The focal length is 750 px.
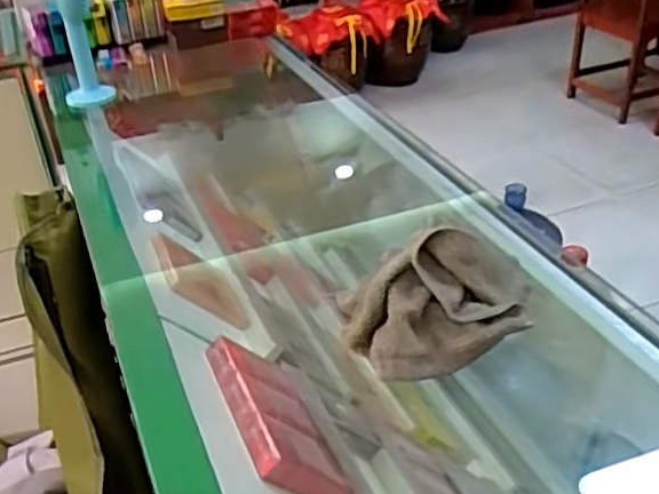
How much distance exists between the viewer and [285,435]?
0.61 meters

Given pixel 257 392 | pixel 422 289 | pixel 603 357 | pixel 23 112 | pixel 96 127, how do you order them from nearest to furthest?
pixel 422 289, pixel 257 392, pixel 96 127, pixel 23 112, pixel 603 357

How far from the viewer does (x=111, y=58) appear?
45.71 inches

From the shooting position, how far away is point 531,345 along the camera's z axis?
1.60 metres

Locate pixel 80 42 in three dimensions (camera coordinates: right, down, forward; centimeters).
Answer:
(-32.9, -26.9, 100.5)

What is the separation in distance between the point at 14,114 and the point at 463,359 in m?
0.94

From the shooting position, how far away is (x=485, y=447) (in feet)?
3.49

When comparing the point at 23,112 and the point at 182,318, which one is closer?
the point at 182,318

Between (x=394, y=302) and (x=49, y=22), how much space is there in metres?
0.83

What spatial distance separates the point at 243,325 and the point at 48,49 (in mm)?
617

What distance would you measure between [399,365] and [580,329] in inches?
44.65

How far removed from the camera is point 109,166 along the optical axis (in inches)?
40.12

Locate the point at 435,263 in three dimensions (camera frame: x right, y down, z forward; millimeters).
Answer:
(77, 13, 557)

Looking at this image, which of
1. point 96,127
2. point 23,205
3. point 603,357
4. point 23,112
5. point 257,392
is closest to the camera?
point 257,392

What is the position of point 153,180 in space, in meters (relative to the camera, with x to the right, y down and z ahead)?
(-0.245, -0.093, 1.049)

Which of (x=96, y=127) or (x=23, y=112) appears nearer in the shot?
(x=96, y=127)

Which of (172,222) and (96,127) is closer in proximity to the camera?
(172,222)

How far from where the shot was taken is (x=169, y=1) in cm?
117.2

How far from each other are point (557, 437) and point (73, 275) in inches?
32.88

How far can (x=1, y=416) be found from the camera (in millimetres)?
1381

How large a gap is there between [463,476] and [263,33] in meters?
0.76

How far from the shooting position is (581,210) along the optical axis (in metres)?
2.78

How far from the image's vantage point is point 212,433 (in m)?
0.70
